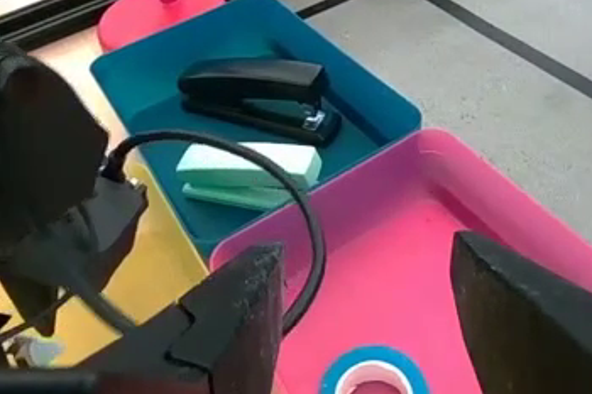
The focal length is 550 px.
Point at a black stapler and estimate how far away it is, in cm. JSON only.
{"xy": [261, 92], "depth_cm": 46.3}
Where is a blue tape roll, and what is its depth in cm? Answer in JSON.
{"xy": [372, 362], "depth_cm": 31.5}
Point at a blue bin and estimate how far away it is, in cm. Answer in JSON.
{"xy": [249, 29], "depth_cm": 54.9}
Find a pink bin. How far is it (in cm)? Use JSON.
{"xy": [425, 191], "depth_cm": 41.6}
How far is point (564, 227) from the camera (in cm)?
31.7
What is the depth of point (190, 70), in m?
0.506
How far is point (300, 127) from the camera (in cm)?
47.4
